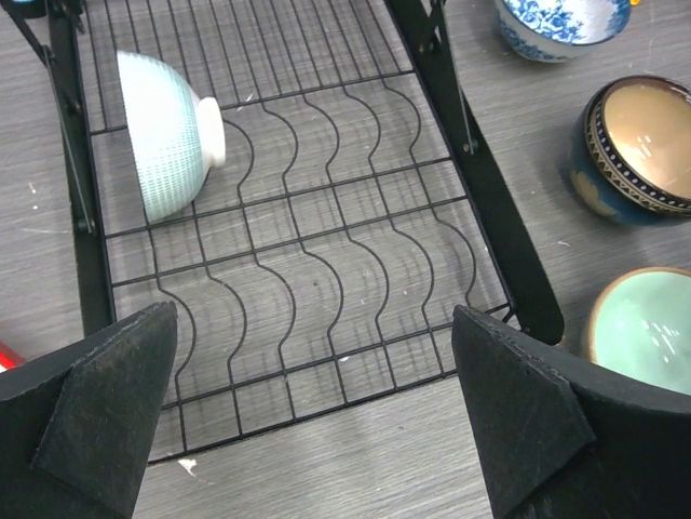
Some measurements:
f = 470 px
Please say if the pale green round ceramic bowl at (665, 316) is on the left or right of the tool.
right
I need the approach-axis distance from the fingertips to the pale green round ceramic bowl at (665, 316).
3.9in
